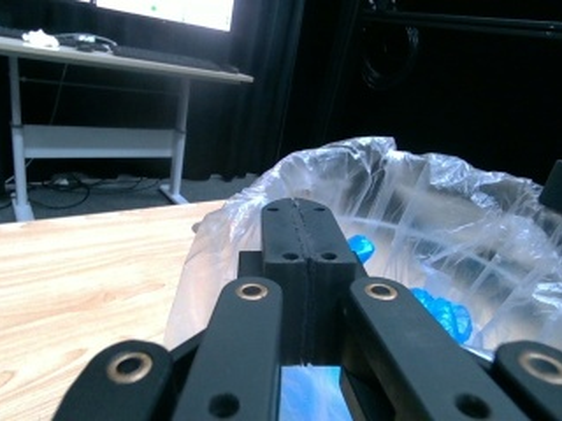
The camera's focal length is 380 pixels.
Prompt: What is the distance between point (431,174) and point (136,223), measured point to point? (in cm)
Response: 39.7

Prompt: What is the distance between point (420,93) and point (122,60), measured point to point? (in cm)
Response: 107.5

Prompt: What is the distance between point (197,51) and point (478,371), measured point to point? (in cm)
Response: 214.6

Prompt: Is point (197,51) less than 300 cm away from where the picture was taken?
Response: yes

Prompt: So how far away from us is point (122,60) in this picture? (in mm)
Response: 1350

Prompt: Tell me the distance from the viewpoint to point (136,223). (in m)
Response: 0.496

